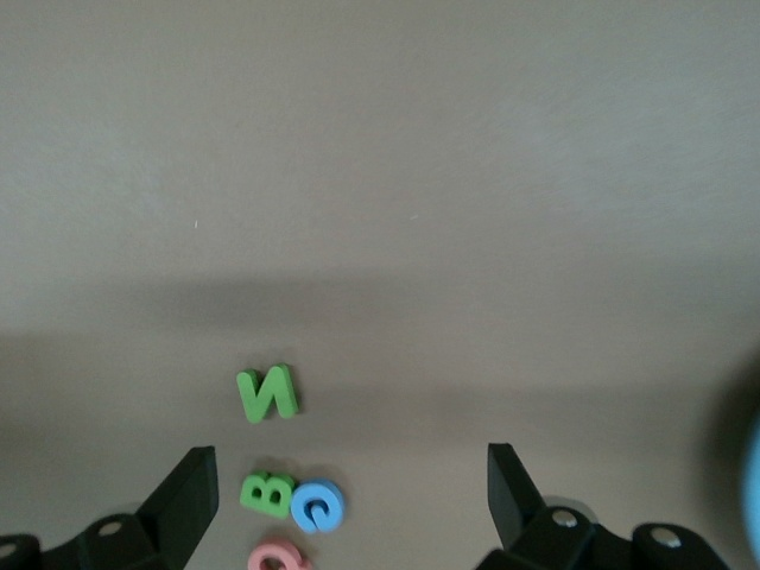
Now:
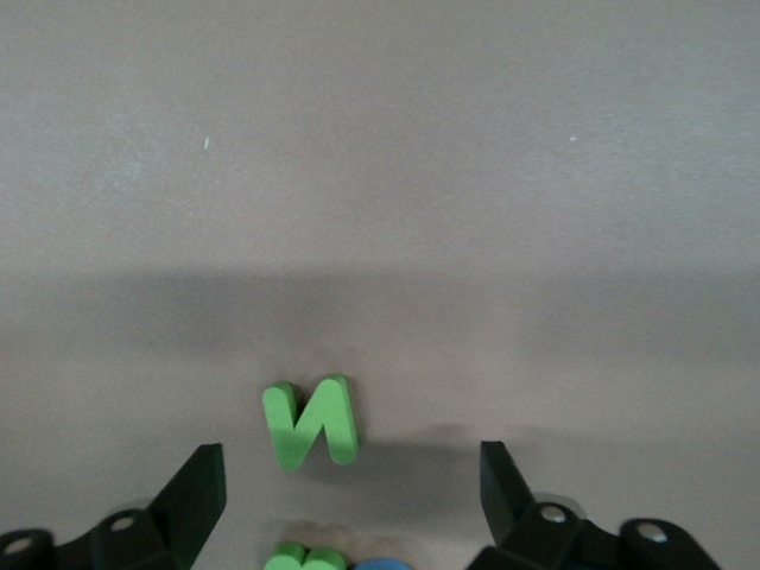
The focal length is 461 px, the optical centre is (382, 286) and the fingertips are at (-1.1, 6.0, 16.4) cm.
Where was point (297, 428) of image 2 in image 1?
[258, 396]
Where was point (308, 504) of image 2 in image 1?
[267, 444]
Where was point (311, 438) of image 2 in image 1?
[267, 403]
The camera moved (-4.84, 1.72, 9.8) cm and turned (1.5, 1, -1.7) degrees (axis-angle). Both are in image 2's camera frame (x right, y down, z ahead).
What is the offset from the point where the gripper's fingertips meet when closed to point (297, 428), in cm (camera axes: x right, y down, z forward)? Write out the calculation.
Match in image 1: (258, 396)
Lens distortion: small
Corrected for the turn = (258, 396) rotated by (-1.5, -1, 1.7) degrees = (245, 406)
Parallax in x = 245 - 297 = -52 px
Pixels from centre = 245 - 382 = -137 px
Depth = (focal length * move right - pixels from centre * move ahead) / parallax = (461 * (-4.84) - (-137) * 9.8) / (-52) = (-2231.24 - (-1342.6)) / (-52) = -888.64 / (-52) = 17.1 cm
Right of the camera = (x - centre x) * depth / focal length = (297 - 382) * 17.1 / 461 = -3.2 cm
Down from the camera = (y - centre y) * depth / focal length = (428 - 286) * 17.1 / 461 = 5.3 cm
From the fingertips = (right, down, depth) - fingertips = (-3.2, 5.3, 17.1) - (-1.1, 6.0, 16.4) = (-2.1, -0.7, 0.7) cm
Would the fingertips close on that exact spot? maybe
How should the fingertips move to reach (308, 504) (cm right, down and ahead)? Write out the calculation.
Match in image 1: (267, 444)
Lens distortion: small
Corrected for the turn = (267, 444) rotated by (-1.5, -1, 1.7) degrees = (252, 455)
Parallax in x = 252 - 308 = -56 px
Pixels from centre = 252 - 382 = -130 px
Depth = (focal length * move right - pixels from centre * move ahead) / parallax = (461 * (-4.84) - (-130) * 9.8) / (-56) = (-2231.24 - (-1274)) / (-56) = -957.24 / (-56) = 17.1 cm
Right of the camera = (x - centre x) * depth / focal length = (308 - 382) * 17.1 / 461 = -2.7 cm
Down from the camera = (y - centre y) * depth / focal length = (504 - 286) * 17.1 / 461 = 8.1 cm
From the fingertips = (right, down, depth) - fingertips = (-2.7, 8.1, 17.1) - (-1.1, 6.0, 16.4) = (-1.6, 2.1, 0.7) cm
Would the fingertips close on that exact spot? no
